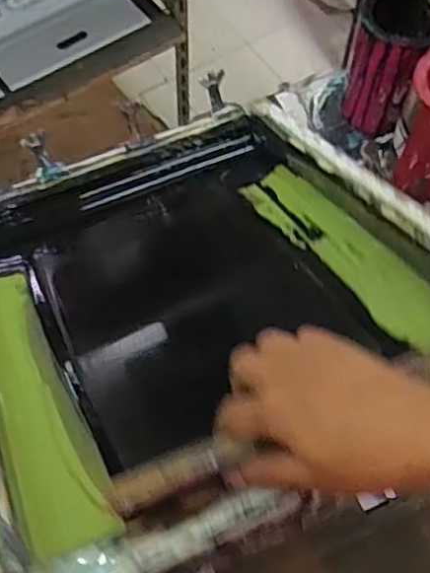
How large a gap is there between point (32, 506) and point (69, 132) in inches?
64.25

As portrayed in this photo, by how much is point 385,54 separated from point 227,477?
0.606 m

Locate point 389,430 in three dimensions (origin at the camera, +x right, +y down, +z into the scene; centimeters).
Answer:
(9.2, 7.6, 32.0)

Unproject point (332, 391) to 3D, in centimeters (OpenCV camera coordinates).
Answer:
(6.5, 5.8, 33.6)

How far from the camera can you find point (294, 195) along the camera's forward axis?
73.5 centimetres

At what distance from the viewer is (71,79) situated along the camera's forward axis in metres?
1.447

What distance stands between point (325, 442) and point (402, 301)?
0.262 meters

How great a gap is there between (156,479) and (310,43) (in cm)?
215.4

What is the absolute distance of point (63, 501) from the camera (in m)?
0.454

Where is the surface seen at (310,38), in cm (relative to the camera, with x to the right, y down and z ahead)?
(32.9, -83.2, 228.7)

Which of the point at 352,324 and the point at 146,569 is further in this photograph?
the point at 352,324

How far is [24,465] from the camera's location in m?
0.492

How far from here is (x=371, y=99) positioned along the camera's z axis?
0.856m

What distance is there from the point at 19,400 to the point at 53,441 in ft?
0.209

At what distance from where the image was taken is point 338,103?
92.7 centimetres

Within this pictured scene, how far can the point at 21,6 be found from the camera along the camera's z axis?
1.553 meters

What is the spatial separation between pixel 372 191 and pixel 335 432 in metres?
0.361

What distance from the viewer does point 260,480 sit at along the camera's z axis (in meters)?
0.371

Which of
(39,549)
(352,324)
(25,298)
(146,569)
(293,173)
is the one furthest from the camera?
(293,173)

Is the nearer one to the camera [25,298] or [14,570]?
[14,570]

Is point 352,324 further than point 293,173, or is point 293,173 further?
point 293,173

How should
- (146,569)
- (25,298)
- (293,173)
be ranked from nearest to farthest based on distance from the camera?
(146,569) → (25,298) → (293,173)

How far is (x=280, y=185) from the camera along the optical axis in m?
0.762
